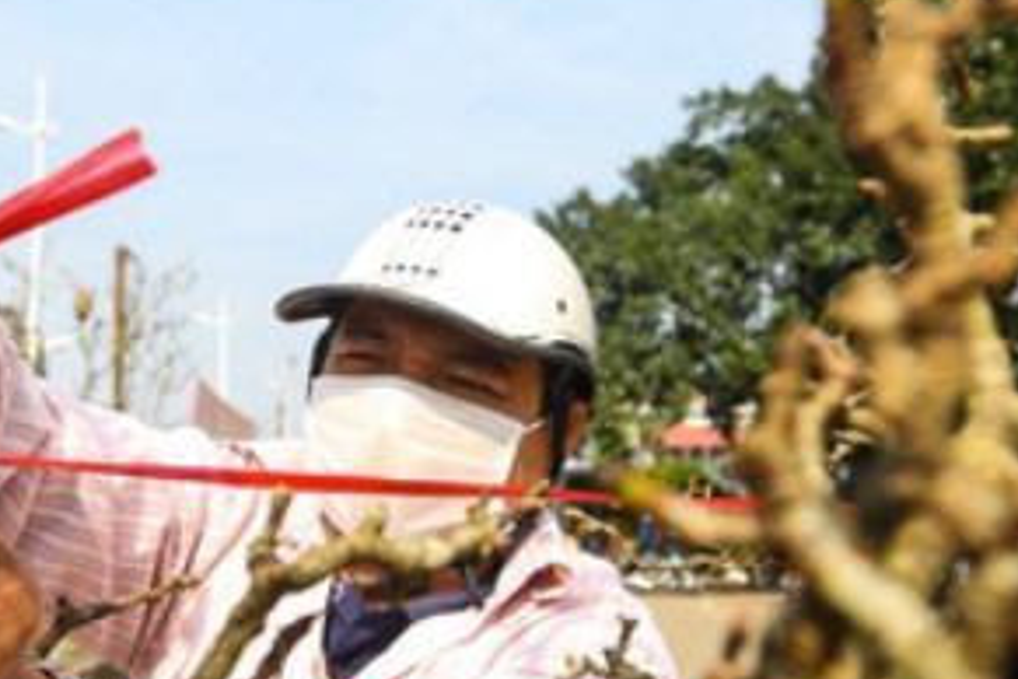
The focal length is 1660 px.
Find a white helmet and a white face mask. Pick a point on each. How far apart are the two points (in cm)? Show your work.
White helmet: pixel (467, 278), depth ≈ 137.9 cm
White face mask: pixel (407, 449), depth ≈ 132.3 cm
Offset in the image plane ≈ 15.2 cm
Depth offset = 137.9 − 132.3 = 5.6 cm
Straight-line distance = √(offset in the image plane² + depth offset²) = √(15.2² + 5.6²) = 16.2 cm
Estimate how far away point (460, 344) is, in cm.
140.1
